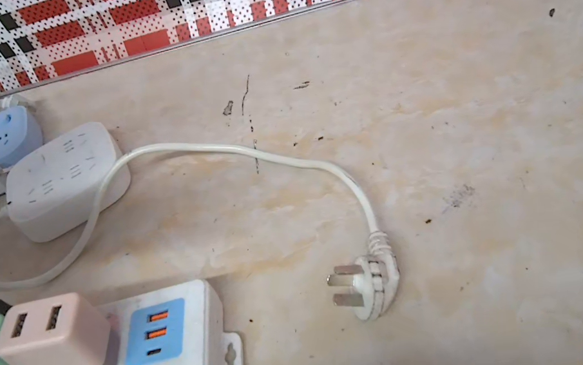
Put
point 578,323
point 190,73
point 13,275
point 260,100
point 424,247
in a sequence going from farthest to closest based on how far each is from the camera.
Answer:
point 190,73 > point 260,100 > point 13,275 > point 424,247 > point 578,323

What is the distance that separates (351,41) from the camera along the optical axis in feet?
1.49

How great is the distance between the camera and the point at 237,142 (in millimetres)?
388

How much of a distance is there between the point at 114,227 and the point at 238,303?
0.458 ft

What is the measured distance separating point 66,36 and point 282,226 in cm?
47.8

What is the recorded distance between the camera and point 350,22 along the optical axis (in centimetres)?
48.1

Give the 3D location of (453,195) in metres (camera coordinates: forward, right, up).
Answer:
(0.294, 0.108, -0.008)

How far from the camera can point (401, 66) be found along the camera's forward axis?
402 millimetres

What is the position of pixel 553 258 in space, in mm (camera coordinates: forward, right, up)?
(249, 147, -40)

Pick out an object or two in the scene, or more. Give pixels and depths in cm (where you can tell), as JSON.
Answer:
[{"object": "small white socket block", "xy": [64, 182], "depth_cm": 35.9}, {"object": "white cord plug", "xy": [365, 278]}]

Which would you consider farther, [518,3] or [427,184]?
[518,3]

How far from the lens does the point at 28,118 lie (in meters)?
0.45

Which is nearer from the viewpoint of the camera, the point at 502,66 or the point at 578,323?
the point at 578,323

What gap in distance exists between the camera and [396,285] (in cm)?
24.7

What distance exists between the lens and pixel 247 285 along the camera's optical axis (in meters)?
0.28

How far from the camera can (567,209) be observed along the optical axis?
26.7 centimetres

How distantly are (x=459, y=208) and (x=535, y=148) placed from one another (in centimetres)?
7.2

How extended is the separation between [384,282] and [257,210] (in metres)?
0.12
